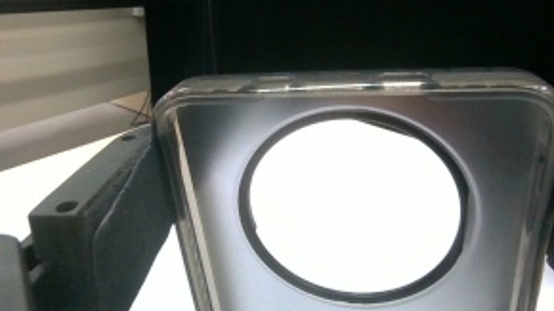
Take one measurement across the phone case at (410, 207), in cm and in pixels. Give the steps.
Actual size ≈ 7.4 cm
Opposite edges: (178, 207), (551, 207)
Size in the image = 551 - 178 = 373 px
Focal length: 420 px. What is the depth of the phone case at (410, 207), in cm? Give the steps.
Depth = focal length · actual size / size in the image = 420 · 7.4 / 373 = 8.3 cm
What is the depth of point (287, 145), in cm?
8.3
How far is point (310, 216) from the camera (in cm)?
8.9
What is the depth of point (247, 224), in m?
0.087
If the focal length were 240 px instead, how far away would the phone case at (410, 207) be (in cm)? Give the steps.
Depth = focal length · actual size / size in the image = 240 · 7.4 / 373 = 4.8 cm
